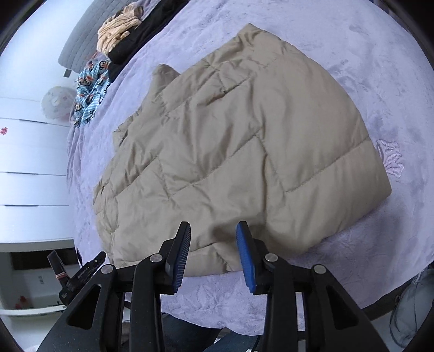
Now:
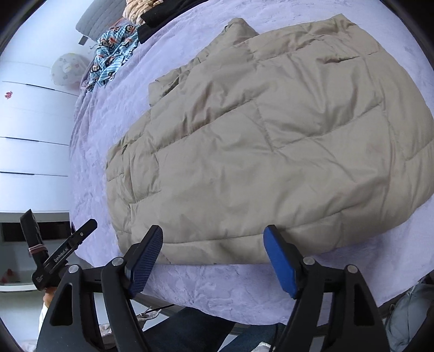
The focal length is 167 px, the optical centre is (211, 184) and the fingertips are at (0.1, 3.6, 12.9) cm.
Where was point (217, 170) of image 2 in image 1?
[140, 213]
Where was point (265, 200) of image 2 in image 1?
[165, 235]
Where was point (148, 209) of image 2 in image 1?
[117, 238]
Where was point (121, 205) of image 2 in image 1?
[105, 234]
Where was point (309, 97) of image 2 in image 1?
[185, 150]
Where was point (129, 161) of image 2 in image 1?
[104, 201]
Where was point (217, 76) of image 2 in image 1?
[138, 137]
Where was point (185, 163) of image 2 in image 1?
[126, 208]
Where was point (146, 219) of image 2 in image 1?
[117, 245]
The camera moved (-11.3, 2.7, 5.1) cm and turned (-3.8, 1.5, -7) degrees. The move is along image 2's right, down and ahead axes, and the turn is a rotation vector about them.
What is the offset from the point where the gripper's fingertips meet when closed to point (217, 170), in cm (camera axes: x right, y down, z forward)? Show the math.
In image 1: (140, 213)
Lens distortion: too large to triangulate
Depth ≈ 16.7 cm
Right of the camera = (x - centre x) · depth / focal length = (217 - 211) · 16.7 / 167 = 0.6 cm
Down from the camera = (y - centre y) · depth / focal length = (170 - 184) · 16.7 / 167 = -1.4 cm
From the fingertips = (right, down, depth) - fingertips = (0.6, -1.4, 16.7) - (0.1, 3.6, 12.9) = (0.5, -5.0, 3.8) cm
Would closing now pinch that exact spot? no
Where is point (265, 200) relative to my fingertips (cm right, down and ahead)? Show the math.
In image 1: (165, 235)
Lens distortion: small
Without the rotation = (165, 235) rotated by (3.8, -1.5, 7) degrees = (156, 217)
Parallax in x = 156 - 265 = -109 px
Pixels from centre = 156 - 211 = -55 px
Depth = (focal length · move right - pixels from centre · move ahead) / parallax = (167 · (-11.3) - (-55) · 5.1) / (-109) = (-1887.1 - (-280.5)) / (-109) = -1606.6 / (-109) = 14.7 cm
Right of the camera = (x - centre x) · depth / focal length = (265 - 211) · 14.7 / 167 = 4.8 cm
Down from the camera = (y - centre y) · depth / focal length = (200 - 184) · 14.7 / 167 = 1.4 cm
From the fingertips = (right, down, depth) - fingertips = (4.8, 1.4, 14.7) - (0.1, 3.6, 12.9) = (4.7, -2.2, 1.8) cm
Would closing now pinch that exact spot? no
